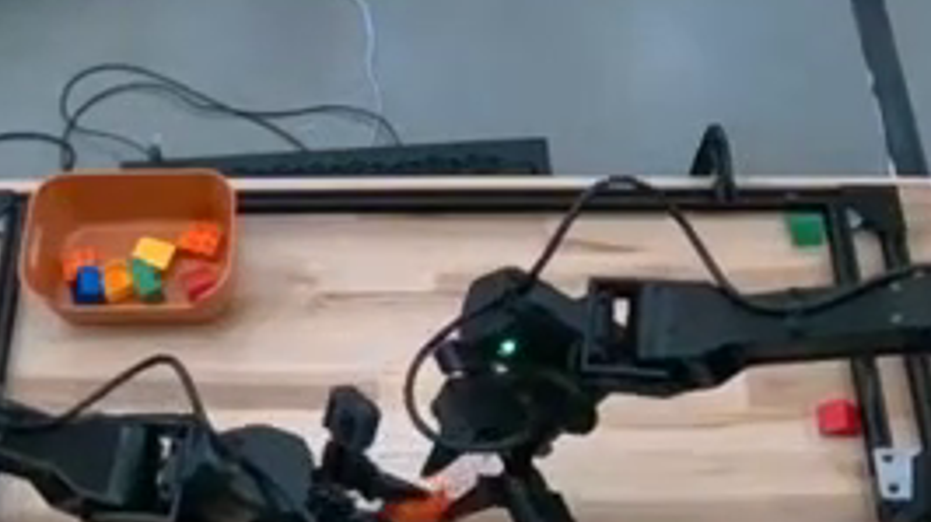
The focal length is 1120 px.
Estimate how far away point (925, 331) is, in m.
0.679
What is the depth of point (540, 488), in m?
0.836
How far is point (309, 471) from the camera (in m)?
0.842
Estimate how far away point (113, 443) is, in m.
0.761
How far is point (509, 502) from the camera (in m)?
0.826
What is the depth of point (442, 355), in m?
0.901
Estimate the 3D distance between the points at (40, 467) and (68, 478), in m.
0.019
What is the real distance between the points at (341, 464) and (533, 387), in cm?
15.7
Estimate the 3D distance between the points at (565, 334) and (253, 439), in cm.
22.8
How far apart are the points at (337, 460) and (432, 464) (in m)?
0.112
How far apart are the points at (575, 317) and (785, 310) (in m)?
0.139
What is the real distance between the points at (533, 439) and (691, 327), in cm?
16.0
